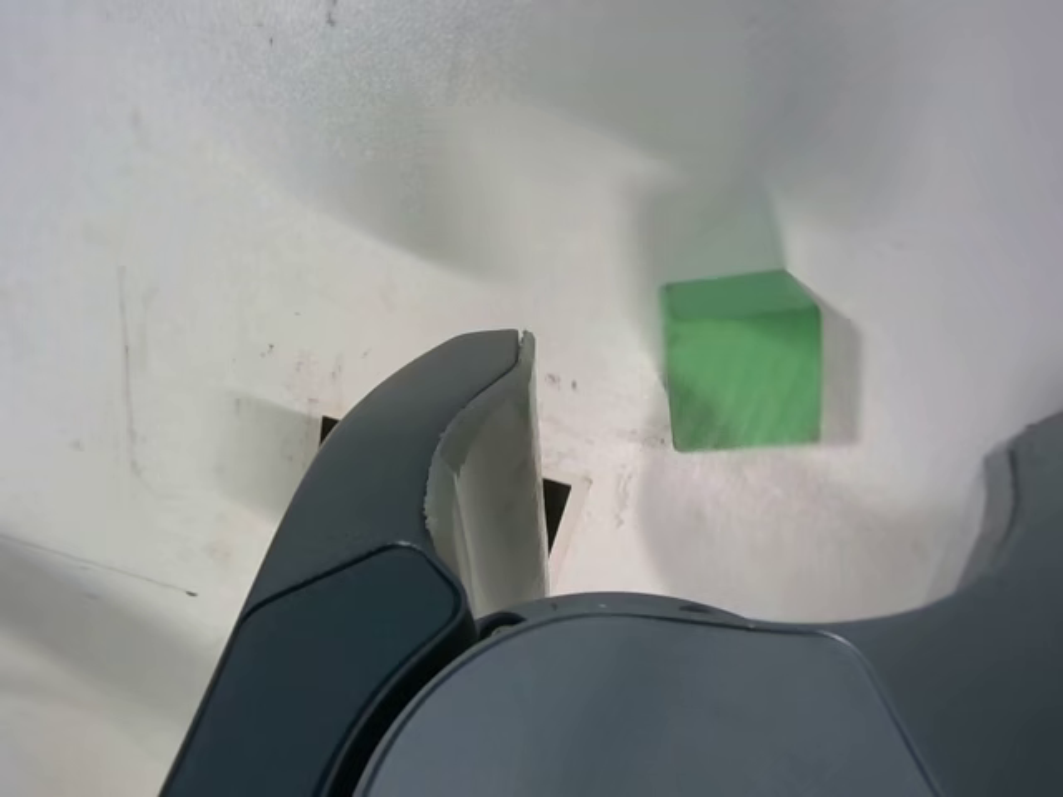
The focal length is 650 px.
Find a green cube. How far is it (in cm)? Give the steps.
Position in the image: (743, 336)
Endpoints: (667, 365), (821, 355)
Span in the image = √((821 − 667)² + (365 − 355)²) = 154 px
Real span ≈ 4.0 cm
Distance = focal length × real span ÷ span in the image = 650 × 4.0 ÷ 154 = 16.9 cm
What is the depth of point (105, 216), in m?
0.224
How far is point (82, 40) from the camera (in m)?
0.201
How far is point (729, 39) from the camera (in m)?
0.177
